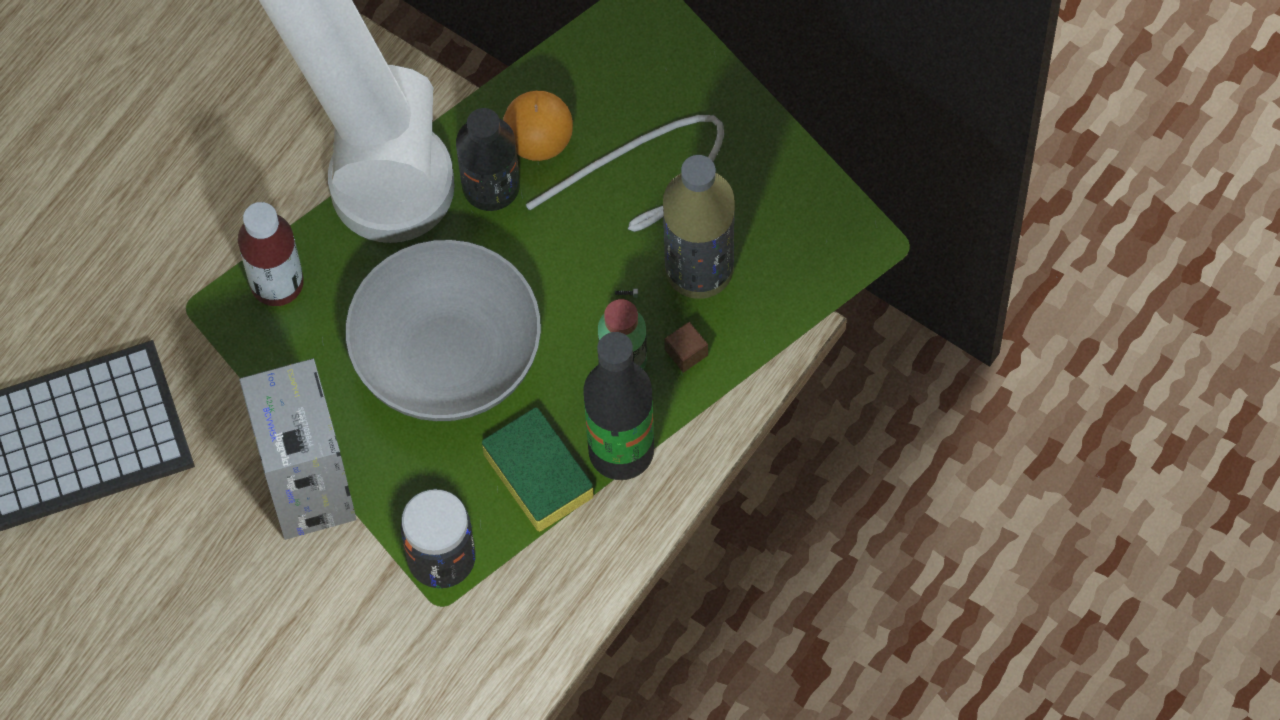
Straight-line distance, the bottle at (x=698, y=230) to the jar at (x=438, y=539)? About 0.36 m.
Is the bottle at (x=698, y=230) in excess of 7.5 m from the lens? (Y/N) N.
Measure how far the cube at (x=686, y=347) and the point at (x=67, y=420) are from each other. About 0.57 m.
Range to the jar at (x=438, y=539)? About 3.26 m.
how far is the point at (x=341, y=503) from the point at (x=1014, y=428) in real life About 1.07 m.
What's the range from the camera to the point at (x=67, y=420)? About 3.40 m.
